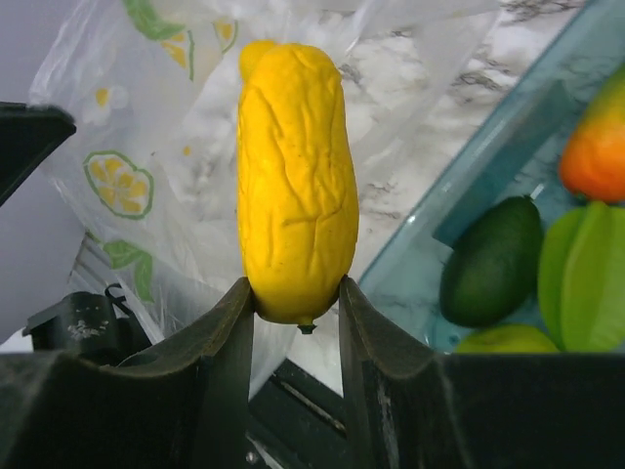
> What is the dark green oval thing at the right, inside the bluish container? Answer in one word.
Avocado
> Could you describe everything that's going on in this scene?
A dark gripper holds up a wrinkled yellow object shaped like a fruit or vegetable. Behind it are a translucent plastic bag printed with yellow and green designs and a white surface with grey marbling. On the right, a see-through bluish container holds several green pieces of produce and one that is orange and green.
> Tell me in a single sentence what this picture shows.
A robot-style gripper is holding a bumpy yellow piece of produce, real or fake, near a printed plastic bag and a clear bluish bin of other fruit-like items.
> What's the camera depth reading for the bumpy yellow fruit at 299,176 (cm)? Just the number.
13.0
